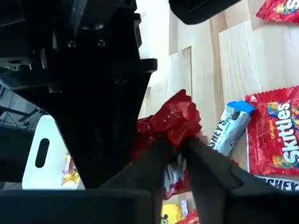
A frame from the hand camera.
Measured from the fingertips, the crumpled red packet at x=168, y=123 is 1.3 cm away.
